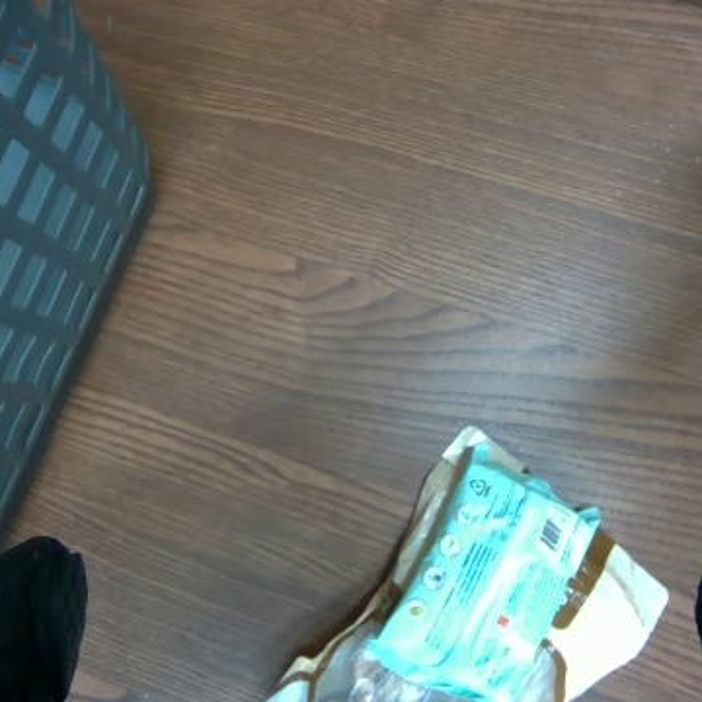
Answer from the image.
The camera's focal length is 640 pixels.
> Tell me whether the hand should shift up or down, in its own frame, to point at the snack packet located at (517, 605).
The gripper should go down.
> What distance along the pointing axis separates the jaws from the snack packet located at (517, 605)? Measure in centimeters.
About 16.9 cm along the axis.
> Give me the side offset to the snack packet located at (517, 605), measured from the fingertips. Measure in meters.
About 0.073 m to the right, I think.
